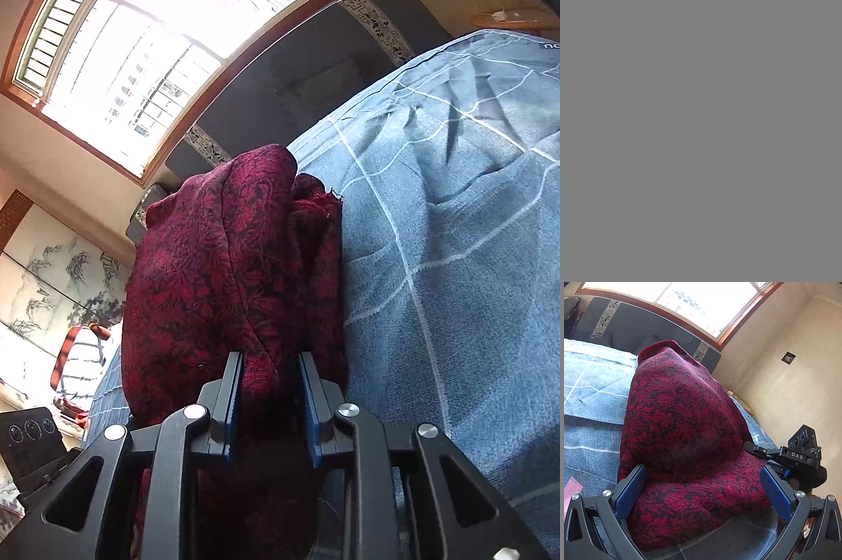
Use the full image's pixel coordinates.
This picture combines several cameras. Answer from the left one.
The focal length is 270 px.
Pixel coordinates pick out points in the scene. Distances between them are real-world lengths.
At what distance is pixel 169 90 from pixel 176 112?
0.172m

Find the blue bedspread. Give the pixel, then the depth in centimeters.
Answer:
(485,257), 10.5 centimeters

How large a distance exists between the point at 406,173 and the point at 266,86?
3.568ft

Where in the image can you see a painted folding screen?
(10,302)

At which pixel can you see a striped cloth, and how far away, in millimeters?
(83, 358), 1356 millimeters

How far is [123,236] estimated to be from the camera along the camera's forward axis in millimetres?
2020

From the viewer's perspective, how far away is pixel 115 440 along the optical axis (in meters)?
0.057

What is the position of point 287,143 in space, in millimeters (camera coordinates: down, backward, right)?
(-627, -1113, 39)

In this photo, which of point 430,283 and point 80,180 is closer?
point 430,283

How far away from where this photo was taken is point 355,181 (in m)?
0.227

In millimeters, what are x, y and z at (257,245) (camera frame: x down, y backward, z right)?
(-18, -135, -11)

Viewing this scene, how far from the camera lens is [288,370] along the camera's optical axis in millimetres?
115

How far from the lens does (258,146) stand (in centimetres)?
116.4

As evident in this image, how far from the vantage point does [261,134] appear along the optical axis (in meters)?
1.115

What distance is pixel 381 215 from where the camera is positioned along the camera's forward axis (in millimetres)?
179

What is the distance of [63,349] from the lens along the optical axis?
4.387 ft

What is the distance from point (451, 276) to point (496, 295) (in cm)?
2.7

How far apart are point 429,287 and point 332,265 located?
0.201ft

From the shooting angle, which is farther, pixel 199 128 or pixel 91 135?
pixel 91 135
